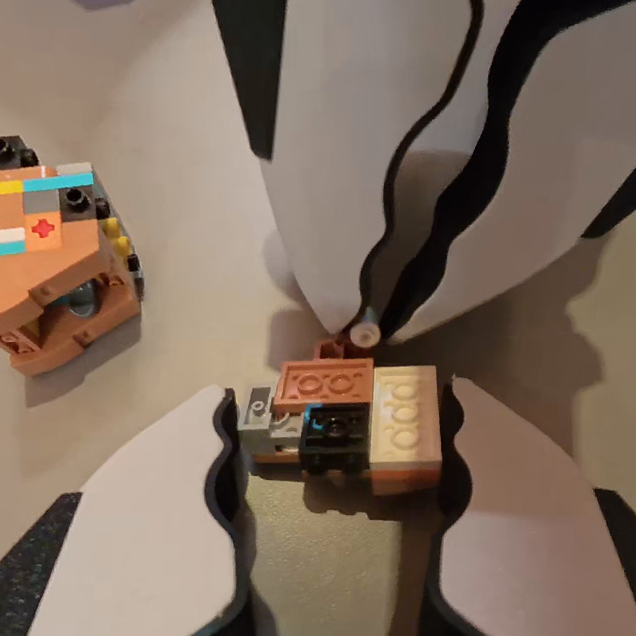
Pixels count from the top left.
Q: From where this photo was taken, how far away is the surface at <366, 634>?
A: About 0.122 metres
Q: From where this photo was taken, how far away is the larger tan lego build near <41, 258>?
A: About 0.129 metres
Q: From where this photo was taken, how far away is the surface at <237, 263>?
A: About 0.169 metres
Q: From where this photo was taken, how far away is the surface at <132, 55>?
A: About 0.203 metres
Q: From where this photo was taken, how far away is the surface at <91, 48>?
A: About 0.203 metres
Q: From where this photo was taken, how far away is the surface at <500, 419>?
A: About 0.105 metres
